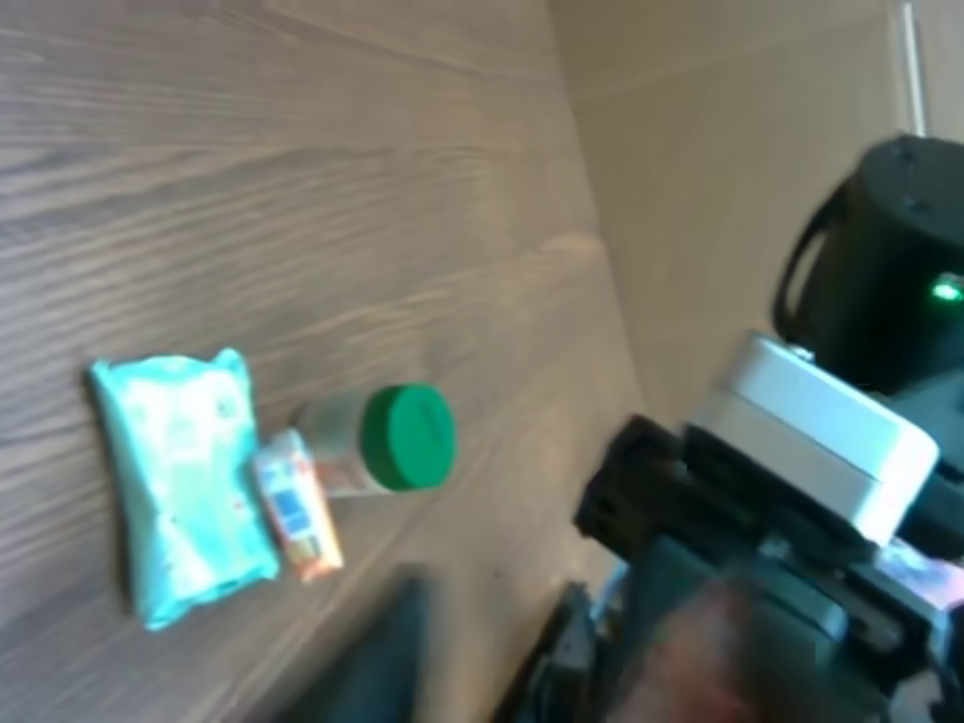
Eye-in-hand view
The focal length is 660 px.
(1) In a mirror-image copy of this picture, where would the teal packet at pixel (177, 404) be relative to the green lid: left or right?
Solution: right
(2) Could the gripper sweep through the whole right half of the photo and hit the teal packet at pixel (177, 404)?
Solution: no
